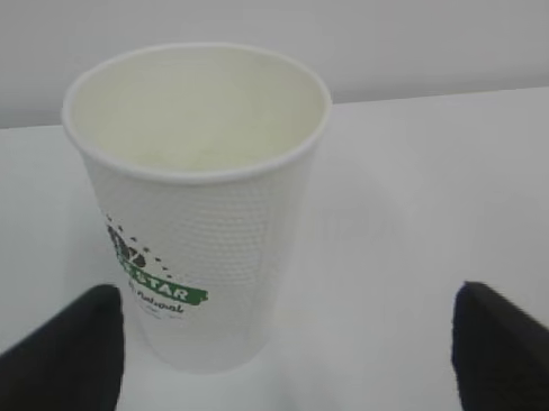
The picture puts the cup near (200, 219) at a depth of 0.162 m.
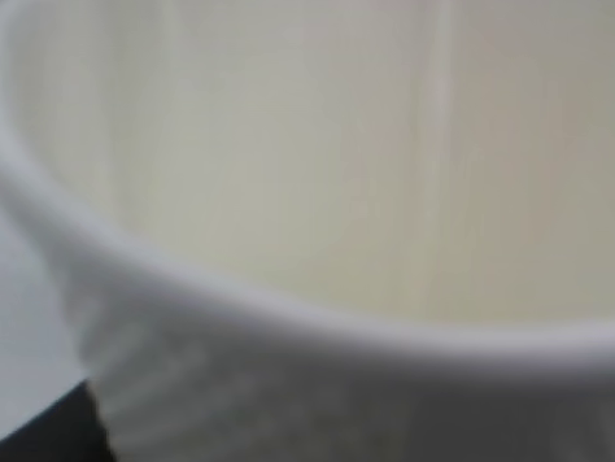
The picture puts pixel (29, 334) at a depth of 0.303 m.
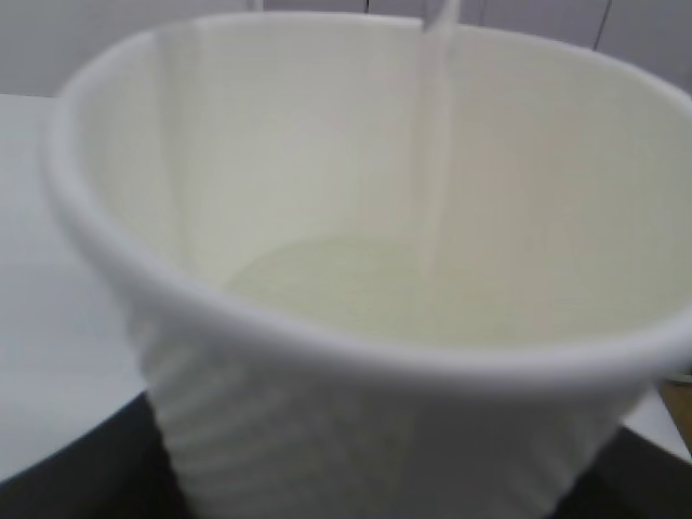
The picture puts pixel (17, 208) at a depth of 0.379 m.
